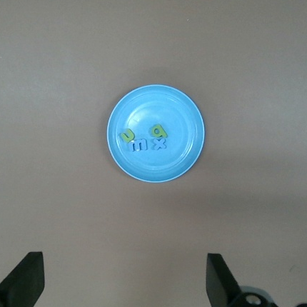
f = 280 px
The blue plate located at (154, 104) measures 20.1 cm across.
In camera coordinates, the blue plate located at (154, 104) has a depth of 57.5 cm.
